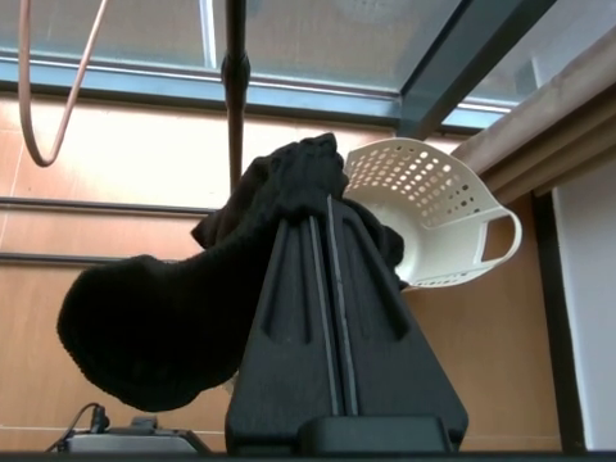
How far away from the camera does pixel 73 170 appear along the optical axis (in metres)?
1.169

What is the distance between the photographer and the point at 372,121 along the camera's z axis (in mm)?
1379

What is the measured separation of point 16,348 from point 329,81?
1161 mm

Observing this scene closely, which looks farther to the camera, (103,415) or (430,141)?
(430,141)

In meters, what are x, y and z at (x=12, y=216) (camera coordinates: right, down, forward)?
(-0.826, -0.041, 1.105)

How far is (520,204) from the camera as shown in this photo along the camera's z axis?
4.477 feet

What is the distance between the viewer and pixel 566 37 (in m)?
1.045

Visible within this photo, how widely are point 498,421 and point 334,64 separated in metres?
1.076

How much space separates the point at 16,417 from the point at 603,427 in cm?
141.2

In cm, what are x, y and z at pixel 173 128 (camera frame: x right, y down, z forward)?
(-41.6, -31.6, 125.9)

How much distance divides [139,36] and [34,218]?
0.587 meters

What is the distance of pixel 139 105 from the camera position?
4.155ft

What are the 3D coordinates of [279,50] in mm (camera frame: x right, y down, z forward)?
(-82, -507, 1157)

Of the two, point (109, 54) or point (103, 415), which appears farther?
point (109, 54)

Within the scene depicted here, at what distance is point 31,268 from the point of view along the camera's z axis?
1.082 meters

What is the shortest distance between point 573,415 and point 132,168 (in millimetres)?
1354

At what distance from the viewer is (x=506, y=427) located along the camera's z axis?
1.085m

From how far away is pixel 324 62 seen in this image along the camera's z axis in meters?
1.205

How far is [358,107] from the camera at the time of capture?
134.4 cm

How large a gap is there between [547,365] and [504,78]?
835 millimetres

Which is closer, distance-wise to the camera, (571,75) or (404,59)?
(571,75)
